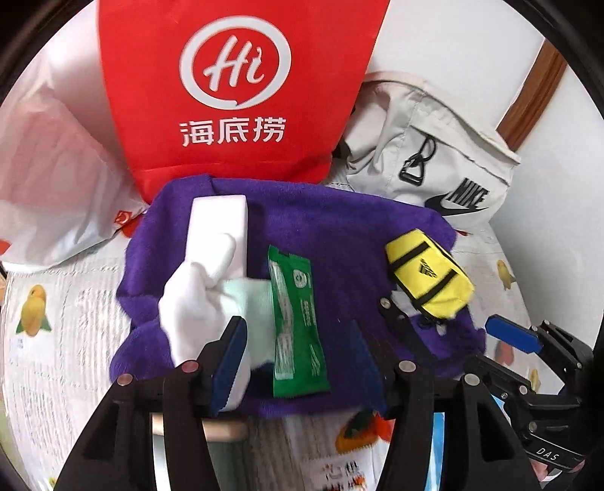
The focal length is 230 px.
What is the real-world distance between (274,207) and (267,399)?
18.4 cm

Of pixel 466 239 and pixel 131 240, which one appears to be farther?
pixel 466 239

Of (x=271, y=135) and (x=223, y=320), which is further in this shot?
(x=271, y=135)

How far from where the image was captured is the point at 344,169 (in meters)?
0.313

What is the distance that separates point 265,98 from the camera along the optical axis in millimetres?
155

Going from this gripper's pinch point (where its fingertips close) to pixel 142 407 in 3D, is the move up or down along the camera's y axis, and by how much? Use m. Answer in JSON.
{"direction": "down", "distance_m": 0.017}

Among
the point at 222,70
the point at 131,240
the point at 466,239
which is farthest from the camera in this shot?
the point at 466,239

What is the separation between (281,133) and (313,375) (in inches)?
8.37

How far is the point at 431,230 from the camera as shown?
10.32 inches

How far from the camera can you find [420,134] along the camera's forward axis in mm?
206

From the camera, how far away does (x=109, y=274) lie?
17.9 cm

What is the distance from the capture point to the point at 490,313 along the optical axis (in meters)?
0.261

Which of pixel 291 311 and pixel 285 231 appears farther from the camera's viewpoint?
pixel 285 231

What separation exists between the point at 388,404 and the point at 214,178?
0.236 m

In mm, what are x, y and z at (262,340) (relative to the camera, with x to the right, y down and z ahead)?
(-26, 55, 156)

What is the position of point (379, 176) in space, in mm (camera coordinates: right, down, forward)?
(97, -103, 251)

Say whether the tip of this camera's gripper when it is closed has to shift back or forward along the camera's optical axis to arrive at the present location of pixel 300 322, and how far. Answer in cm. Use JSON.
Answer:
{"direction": "forward", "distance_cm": 5.5}

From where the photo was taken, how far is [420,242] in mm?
239

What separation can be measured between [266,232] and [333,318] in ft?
0.354

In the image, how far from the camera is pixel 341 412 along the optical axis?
17.0cm

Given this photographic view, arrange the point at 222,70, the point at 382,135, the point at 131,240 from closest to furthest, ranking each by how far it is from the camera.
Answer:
1. the point at 222,70
2. the point at 131,240
3. the point at 382,135

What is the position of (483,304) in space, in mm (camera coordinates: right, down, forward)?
(280, 63, 265)

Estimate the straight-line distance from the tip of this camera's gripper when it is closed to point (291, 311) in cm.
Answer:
5.3

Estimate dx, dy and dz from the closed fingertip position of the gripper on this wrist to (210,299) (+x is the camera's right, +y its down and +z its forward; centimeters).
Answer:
(-5.7, -1.1, 1.3)

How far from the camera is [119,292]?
14.2 cm

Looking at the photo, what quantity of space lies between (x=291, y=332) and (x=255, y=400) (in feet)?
0.195

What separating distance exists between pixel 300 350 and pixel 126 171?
263 millimetres
